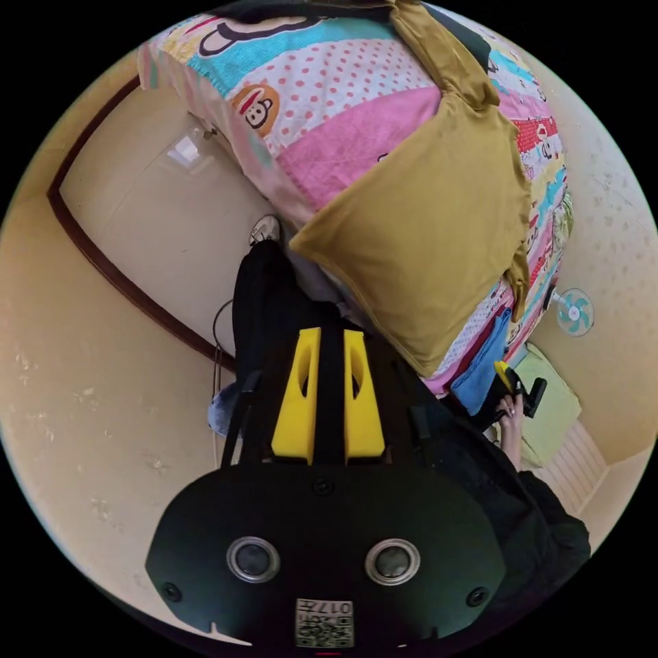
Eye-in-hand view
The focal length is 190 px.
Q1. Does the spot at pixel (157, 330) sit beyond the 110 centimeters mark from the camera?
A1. no

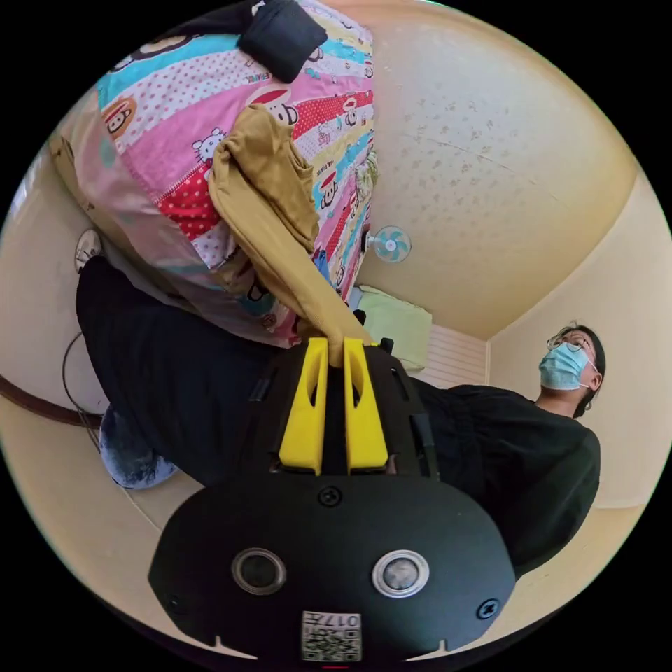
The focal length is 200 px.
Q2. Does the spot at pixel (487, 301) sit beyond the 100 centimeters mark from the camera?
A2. yes

